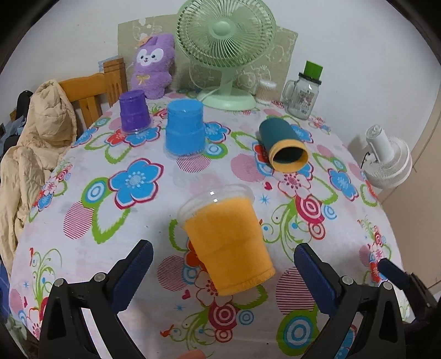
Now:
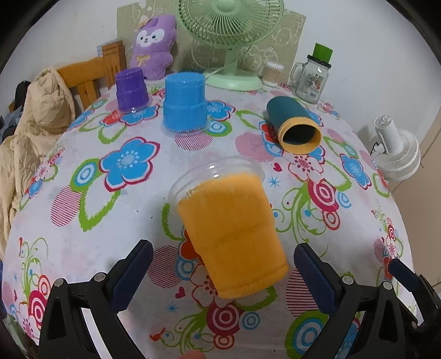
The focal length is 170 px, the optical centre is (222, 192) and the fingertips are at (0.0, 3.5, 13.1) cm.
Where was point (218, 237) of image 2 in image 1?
[217, 248]
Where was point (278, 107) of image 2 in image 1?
[269, 129]
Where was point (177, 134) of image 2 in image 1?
[178, 157]
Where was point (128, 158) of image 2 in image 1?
[135, 179]
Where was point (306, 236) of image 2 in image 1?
[293, 245]
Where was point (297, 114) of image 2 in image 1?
[286, 136]
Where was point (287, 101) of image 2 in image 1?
[278, 123]
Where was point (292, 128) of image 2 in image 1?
[282, 150]
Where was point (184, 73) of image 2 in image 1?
[184, 100]
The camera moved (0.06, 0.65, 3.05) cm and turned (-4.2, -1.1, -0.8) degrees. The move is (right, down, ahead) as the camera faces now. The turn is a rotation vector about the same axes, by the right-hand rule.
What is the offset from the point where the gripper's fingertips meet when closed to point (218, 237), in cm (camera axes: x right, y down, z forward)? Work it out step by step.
Same point in image 1: (217, 248)
Lens distortion: small
Corrected for the turn = (217, 248) rotated by (4.2, 1.1, 0.8) degrees = (220, 234)
Shift in y = 234 - 237 = -3 px, too small to triangulate
Estimated depth ≈ 9.7 cm
Right of the camera = (x - centre x) × depth / focal length = (218 - 222) × 9.7 / 170 = -0.2 cm
Down from the camera = (y - centre y) × depth / focal length = (237 - 192) × 9.7 / 170 = 2.6 cm
Offset = (right, down, depth) - fingertips = (-0.2, 2.6, 9.7) - (0.0, 3.5, 13.1) = (-0.2, -0.9, -3.4) cm
If I closed now, would that point be between the fingertips? maybe
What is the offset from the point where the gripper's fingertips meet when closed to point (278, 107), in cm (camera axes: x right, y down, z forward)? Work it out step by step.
Same point in image 1: (269, 129)
Lens distortion: too large to triangulate
Estimated depth ≈ 23.4 cm
Right of the camera ≈ 8.9 cm
Down from the camera ≈ -13.5 cm
Offset = (right, down, depth) - fingertips = (8.9, -13.5, 23.4) - (0.0, 3.5, 13.1) = (8.9, -17.0, 10.3) cm
If I closed now, would that point be between the fingertips? no
